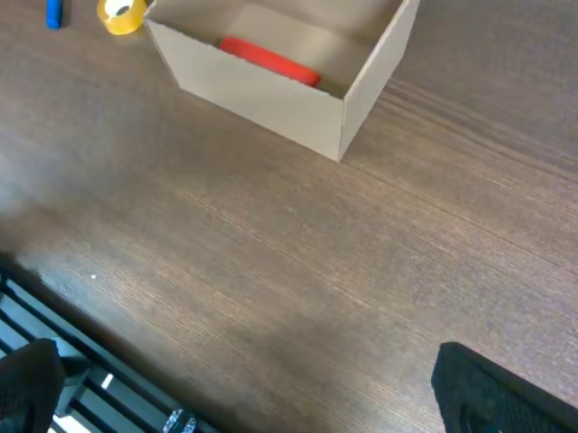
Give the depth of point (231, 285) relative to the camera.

The distance from the camera to point (231, 285) is 0.349 m.

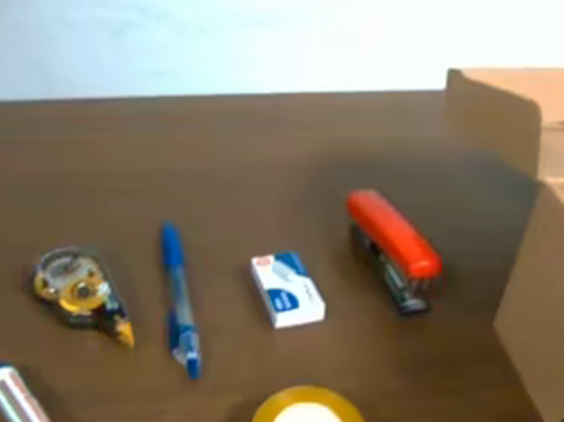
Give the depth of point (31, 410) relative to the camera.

The distance from the camera to point (31, 410) is 0.270 m.

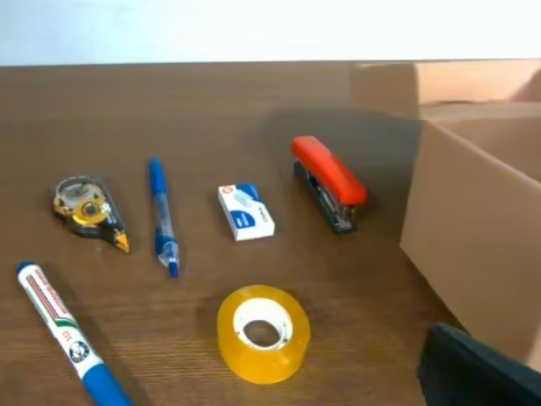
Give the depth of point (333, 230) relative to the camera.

The distance from the camera to point (333, 230) is 0.361 m.

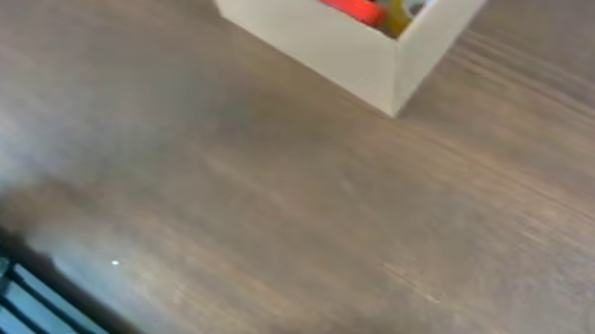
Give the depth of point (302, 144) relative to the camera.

The distance from the camera to point (302, 144) is 0.382 m.

